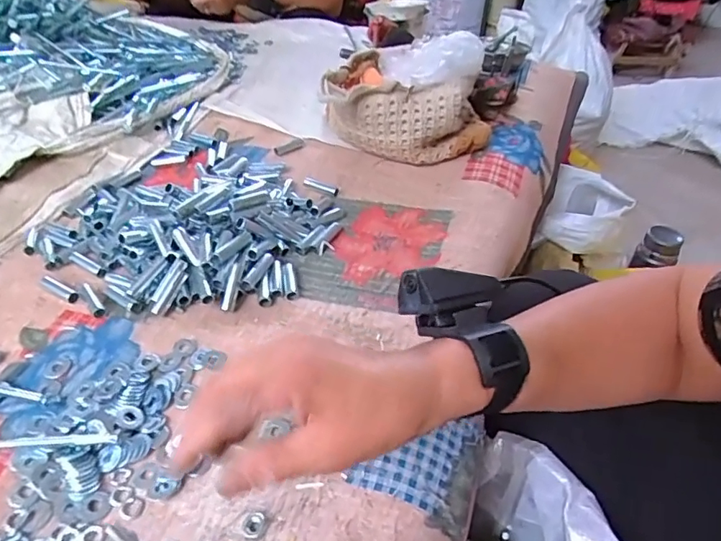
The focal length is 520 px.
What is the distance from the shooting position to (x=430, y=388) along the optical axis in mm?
270

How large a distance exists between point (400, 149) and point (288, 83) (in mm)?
298

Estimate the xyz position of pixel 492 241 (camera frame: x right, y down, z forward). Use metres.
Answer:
(0.134, -0.029, 0.521)

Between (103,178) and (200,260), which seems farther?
(103,178)

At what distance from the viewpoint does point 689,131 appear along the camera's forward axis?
1744 millimetres

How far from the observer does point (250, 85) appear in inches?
32.93

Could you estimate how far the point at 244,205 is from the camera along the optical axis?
0.52 metres

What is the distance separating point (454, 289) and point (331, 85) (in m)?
0.36

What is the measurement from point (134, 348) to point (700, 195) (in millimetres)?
1762

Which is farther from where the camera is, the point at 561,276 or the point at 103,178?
the point at 103,178

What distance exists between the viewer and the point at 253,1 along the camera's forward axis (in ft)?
3.46

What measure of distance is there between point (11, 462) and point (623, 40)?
271.2cm

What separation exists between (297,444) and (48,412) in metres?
0.23

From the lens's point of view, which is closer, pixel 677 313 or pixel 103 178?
pixel 677 313

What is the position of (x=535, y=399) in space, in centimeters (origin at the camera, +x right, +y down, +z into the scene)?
(11.3, 8.2, 33.1)

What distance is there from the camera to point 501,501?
0.47 metres

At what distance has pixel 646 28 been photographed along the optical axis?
91.97 inches

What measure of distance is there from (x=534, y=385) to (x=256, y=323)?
238 millimetres

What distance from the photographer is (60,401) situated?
0.39 meters

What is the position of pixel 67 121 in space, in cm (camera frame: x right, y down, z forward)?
(-40.6, -20.8, 71.9)

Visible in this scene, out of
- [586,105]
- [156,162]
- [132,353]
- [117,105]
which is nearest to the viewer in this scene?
[132,353]

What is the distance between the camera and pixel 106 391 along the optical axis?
1.279ft

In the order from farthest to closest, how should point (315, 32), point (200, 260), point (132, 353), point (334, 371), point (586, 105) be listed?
1. point (586, 105)
2. point (315, 32)
3. point (200, 260)
4. point (132, 353)
5. point (334, 371)
